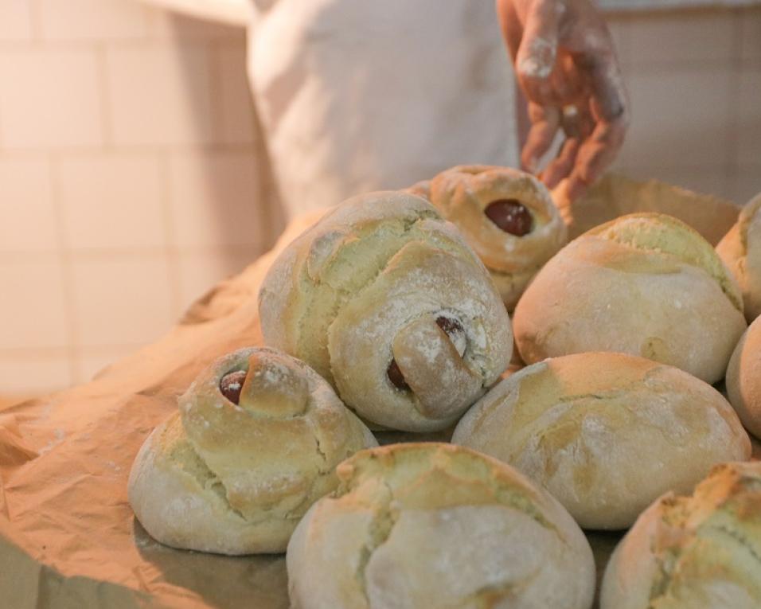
Length of the small bread bun at pixel x=605, y=431 (longest side)?
Answer: 115 mm
From the camera, how far is the small bread bun at pixel x=605, y=431?
Answer: 537 mm
